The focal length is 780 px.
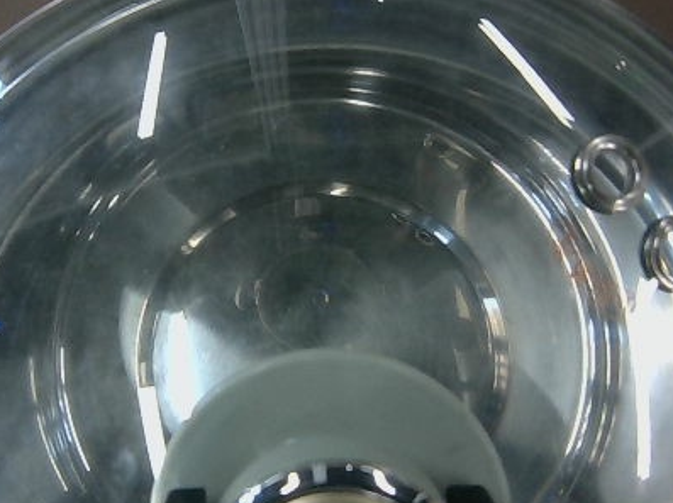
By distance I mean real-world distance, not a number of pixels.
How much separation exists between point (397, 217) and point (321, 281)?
0.118ft

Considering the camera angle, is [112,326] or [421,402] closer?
[421,402]

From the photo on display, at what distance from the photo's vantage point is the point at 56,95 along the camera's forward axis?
0.635ft

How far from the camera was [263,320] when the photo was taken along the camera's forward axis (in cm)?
28.1

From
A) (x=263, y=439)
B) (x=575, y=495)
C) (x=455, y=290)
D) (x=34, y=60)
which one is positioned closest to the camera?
(x=263, y=439)

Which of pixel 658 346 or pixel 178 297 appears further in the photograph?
pixel 178 297

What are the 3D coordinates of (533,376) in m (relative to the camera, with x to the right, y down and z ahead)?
(0.065, 0.042, 0.269)

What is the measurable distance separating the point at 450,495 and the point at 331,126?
5.20 inches

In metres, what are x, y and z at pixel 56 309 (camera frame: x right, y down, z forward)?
(-0.090, 0.019, 0.245)

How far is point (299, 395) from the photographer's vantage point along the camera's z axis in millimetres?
159

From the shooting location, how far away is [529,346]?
0.882 ft

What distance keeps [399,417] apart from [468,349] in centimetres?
12.1

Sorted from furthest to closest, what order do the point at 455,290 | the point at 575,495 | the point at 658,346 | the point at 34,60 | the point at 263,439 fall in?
the point at 455,290 → the point at 575,495 → the point at 658,346 → the point at 34,60 → the point at 263,439

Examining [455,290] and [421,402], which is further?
[455,290]

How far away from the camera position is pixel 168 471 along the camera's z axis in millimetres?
160

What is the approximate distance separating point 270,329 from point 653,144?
0.141m

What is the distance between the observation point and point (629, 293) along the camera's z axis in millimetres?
233

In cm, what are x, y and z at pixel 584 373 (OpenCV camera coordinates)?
(7.8, 3.9, 25.7)

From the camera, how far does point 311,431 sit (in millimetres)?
154

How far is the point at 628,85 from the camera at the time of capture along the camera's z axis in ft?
0.642

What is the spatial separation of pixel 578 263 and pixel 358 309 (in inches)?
3.00

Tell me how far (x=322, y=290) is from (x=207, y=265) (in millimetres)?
42

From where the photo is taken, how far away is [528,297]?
0.266 meters
